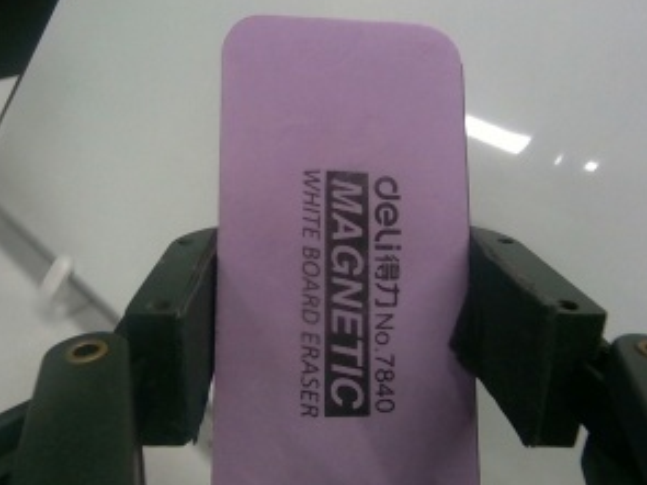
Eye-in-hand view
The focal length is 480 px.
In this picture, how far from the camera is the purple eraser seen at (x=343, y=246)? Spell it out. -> Eighty-five millimetres.
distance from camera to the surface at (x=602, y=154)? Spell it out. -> One hundred sixty-four millimetres.
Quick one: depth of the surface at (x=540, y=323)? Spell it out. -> Sixty-eight millimetres.
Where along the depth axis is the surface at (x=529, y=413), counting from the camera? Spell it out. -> Seventy-one millimetres.
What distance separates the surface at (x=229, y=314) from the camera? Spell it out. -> Eighty-two millimetres.
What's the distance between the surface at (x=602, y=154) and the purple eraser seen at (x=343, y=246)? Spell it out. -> One hundred twenty-three millimetres.
